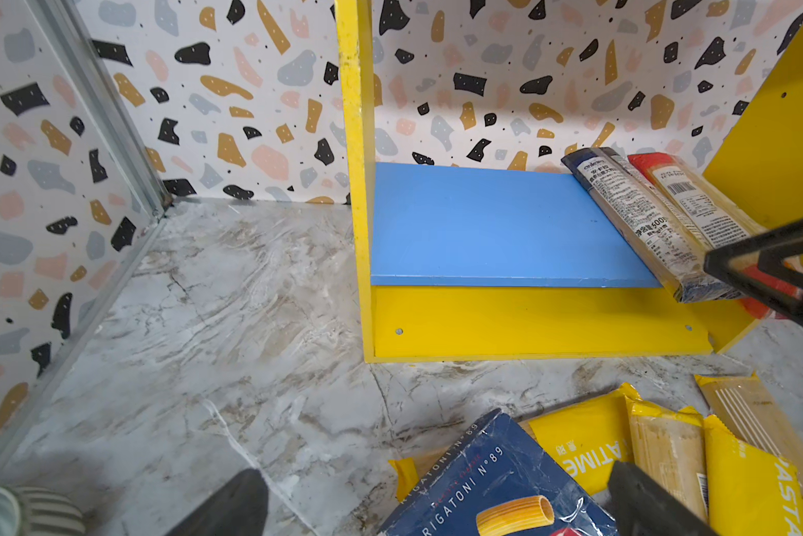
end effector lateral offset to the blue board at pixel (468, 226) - 0.04 m right
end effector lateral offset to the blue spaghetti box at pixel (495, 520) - 0.04 m right
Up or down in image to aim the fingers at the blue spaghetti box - down
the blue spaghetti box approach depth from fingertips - 0.10 m
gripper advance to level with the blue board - 0.32 m
